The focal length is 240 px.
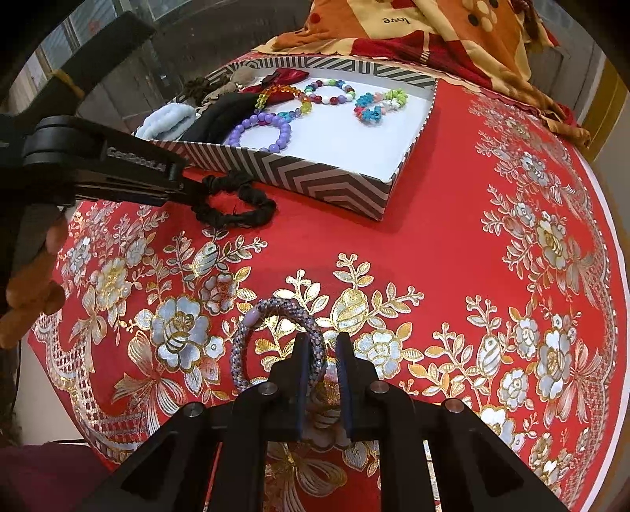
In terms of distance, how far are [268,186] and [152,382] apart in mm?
168

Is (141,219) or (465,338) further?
(141,219)

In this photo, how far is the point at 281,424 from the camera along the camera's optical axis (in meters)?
0.07

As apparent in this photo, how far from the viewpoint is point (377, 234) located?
0.503 ft

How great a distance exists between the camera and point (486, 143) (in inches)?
7.55

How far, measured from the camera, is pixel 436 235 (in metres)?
0.15

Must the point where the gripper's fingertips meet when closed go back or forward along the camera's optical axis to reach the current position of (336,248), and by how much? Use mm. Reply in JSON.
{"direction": "forward", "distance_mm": 22}

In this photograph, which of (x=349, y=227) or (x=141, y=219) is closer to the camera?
(x=349, y=227)

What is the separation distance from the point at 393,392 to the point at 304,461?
0.243 ft

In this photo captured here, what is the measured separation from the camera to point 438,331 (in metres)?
0.13

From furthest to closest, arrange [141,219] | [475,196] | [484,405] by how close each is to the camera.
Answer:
[141,219] → [475,196] → [484,405]

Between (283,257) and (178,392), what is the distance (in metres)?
0.11

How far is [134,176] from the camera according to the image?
76mm

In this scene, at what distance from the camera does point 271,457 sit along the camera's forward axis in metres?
0.11

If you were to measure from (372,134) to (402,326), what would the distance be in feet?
0.56

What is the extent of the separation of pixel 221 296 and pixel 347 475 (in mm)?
131

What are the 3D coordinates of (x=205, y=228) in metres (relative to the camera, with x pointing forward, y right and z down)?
(0.168, -0.085, -0.039)

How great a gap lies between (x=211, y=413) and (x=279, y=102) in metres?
0.31

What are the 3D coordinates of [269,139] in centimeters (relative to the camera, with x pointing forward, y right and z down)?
(20.1, -4.5, -13.4)

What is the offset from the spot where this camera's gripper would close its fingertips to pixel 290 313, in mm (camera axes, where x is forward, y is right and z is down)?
(4, -16, -18)

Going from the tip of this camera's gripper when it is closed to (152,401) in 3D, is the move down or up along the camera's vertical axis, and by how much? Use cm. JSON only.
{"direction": "down", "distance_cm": 4.6}

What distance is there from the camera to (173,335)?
138mm

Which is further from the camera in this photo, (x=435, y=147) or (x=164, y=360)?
(x=435, y=147)

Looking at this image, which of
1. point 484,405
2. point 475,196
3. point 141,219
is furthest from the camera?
point 141,219

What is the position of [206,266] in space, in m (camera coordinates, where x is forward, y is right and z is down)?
(0.155, -0.077, -0.009)

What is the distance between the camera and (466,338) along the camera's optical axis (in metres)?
0.12

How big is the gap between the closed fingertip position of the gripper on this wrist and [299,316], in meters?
0.02
